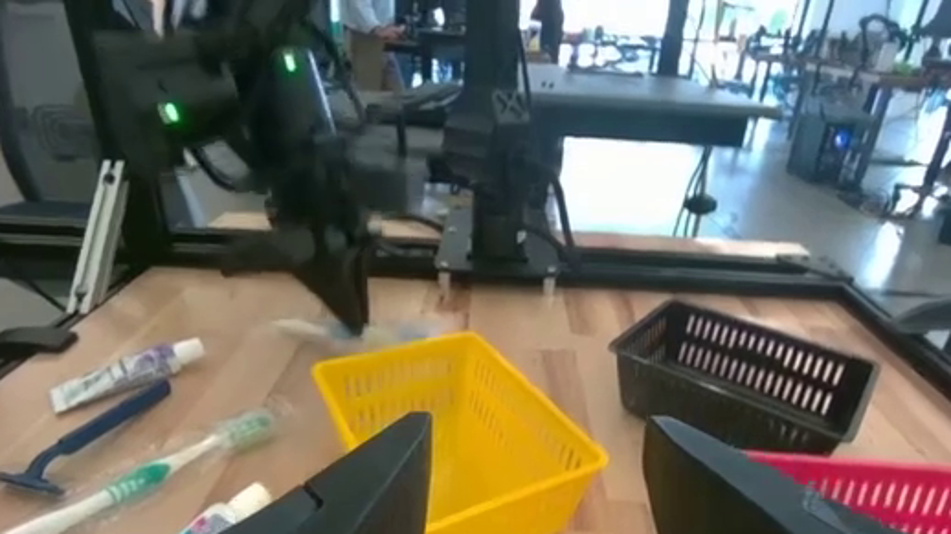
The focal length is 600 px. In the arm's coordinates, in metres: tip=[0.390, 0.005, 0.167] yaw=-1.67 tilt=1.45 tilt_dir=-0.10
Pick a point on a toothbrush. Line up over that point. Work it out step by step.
Toothbrush: at (245, 430)
Where the gripper would land: below the picture
Gap right in the picture ~ -0.164 m
Gap up in the picture ~ 0.221 m
Picture right, in the arm's axes = (cos(yaw), sin(yaw)) = (cos(-1.67), sin(-1.67)) = (-0.099, -0.995)
Picture up, in the arm's axes = (-sin(yaw), cos(yaw)) = (0.995, -0.099)
Move = gap right * picture right + gap up * picture up = -0.164 * (-0.099, -0.995) + 0.221 * (0.995, -0.099) = (0.236, 0.141) m
Target = tip + move = (0.390, 0.005) + (0.236, 0.141) = (0.626, 0.146) m
Length of the move = sqrt(0.236**2 + 0.141**2) = 0.275 m
Lined up before moving (within 0.02 m)? 0.275 >= 0.02, so no
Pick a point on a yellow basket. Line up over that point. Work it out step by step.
Yellow basket: at (518, 459)
Where the gripper would land: below the picture
Gap right in the picture ~ 0.011 m
Gap up in the picture ~ 0.200 m
Picture right, in the arm's axes = (cos(yaw), sin(yaw)) = (cos(-1.67), sin(-1.67)) = (-0.099, -0.995)
Picture up, in the arm's axes = (-sin(yaw), cos(yaw)) = (0.995, -0.099)
Move = gap right * picture right + gap up * picture up = 0.011 * (-0.099, -0.995) + 0.200 * (0.995, -0.099) = (0.198, -0.031) m
Target = tip + move = (0.390, 0.005) + (0.198, -0.031) = (0.588, -0.026) m
Length of the move = sqrt(0.198**2 + (-0.031)**2) = 0.200 m
Lined up before moving (within 0.02 m)? 0.200 >= 0.02, so no
